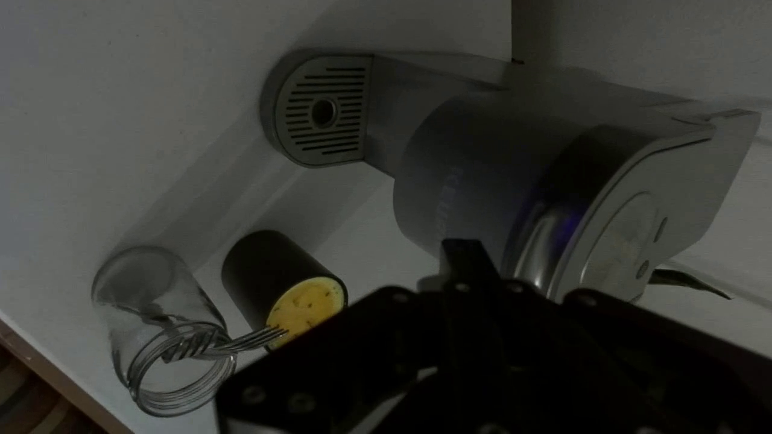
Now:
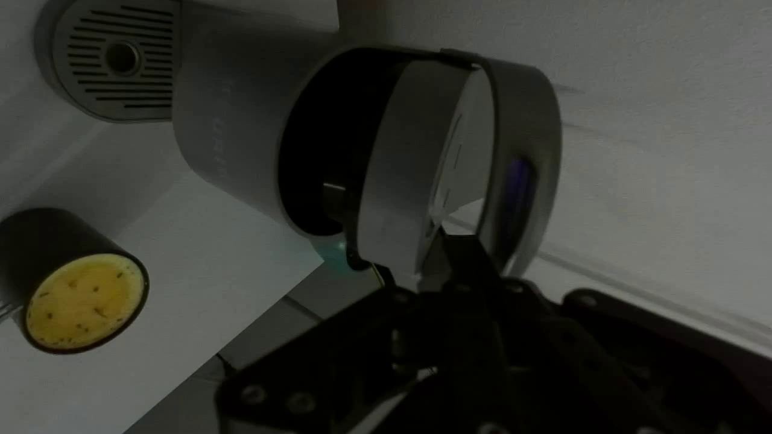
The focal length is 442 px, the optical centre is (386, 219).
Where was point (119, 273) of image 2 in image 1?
[327, 293]
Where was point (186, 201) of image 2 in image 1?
[360, 223]
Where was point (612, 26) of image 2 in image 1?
out of view
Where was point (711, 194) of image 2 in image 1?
out of view
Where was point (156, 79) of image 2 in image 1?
[348, 125]
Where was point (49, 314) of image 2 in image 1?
[278, 325]
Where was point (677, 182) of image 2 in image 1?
out of view
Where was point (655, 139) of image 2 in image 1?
out of view
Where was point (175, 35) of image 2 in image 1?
[364, 86]
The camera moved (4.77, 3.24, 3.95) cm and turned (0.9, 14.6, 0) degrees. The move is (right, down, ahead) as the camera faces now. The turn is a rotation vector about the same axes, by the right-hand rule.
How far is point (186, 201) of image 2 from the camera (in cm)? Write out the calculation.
In image 1: (360, 223)
Lens distortion: small
Corrected for the turn = (360, 223) rotated by (-0.9, -14.6, 0) degrees = (243, 230)
Parallax in x = 243 − 186 = 57 px
Pixels from centre = 243 − 386 = -143 px
Depth = (focal length × move right − pixels from centre × move ahead) ÷ parallax = (442 × 4.77 − (-143) × 3.95) ÷ 57 = (2108.34 − (-564.85)) ÷ 57 = 2673.19 ÷ 57 = 46.9 cm
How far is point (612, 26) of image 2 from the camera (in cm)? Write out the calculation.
In image 1: out of view, so can't triangulate
Estimated depth ≈ 56.0 cm
